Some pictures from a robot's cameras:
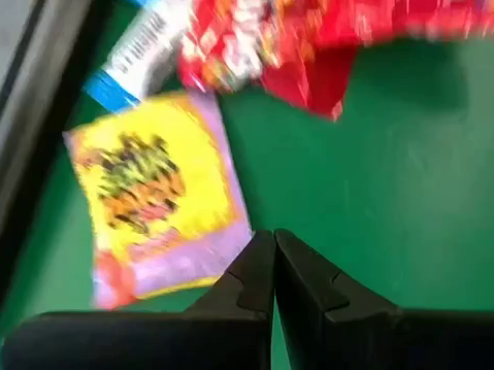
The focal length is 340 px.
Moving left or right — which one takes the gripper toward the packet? left
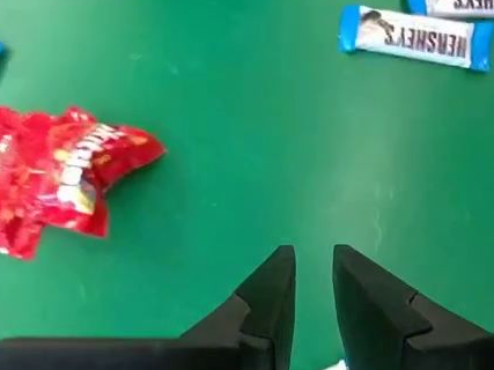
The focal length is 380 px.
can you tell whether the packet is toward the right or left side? right
